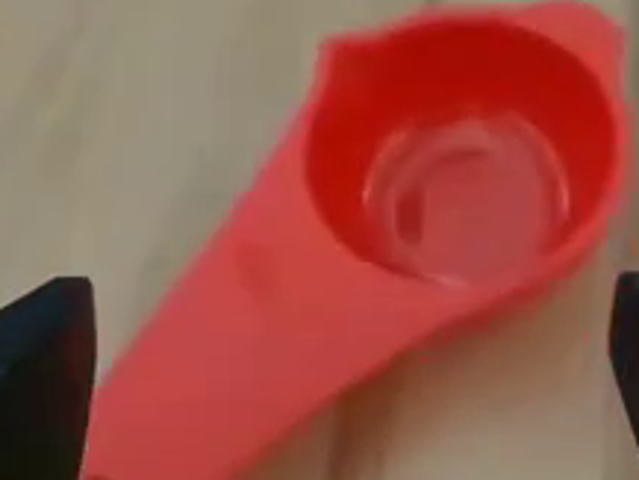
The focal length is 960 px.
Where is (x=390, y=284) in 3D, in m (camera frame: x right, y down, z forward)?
(0.012, 0.007, 0.165)

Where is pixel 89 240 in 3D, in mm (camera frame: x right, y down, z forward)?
(-51, 0, 208)

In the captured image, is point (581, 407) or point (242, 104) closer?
point (581, 407)

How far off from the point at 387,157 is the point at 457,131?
0.62 inches

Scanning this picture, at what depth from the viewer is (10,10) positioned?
0.250 m

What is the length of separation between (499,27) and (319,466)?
3.53 inches

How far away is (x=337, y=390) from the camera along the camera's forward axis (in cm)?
15.9

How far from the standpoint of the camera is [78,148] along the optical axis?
8.74 inches

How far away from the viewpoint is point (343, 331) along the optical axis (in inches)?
6.41

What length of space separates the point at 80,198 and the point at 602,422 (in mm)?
119

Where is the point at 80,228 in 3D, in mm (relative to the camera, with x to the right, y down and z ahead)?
(-53, -3, 210)

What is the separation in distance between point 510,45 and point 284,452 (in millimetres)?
89

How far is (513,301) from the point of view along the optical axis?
0.538 ft

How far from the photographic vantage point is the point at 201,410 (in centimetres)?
16.5

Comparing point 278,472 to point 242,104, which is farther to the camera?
point 242,104

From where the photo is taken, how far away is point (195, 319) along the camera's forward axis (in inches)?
6.73

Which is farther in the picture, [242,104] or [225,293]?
[242,104]

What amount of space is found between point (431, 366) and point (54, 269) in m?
0.083

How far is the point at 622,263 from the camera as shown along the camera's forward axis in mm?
193

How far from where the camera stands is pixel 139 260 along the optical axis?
20.4cm

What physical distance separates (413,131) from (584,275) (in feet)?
0.145
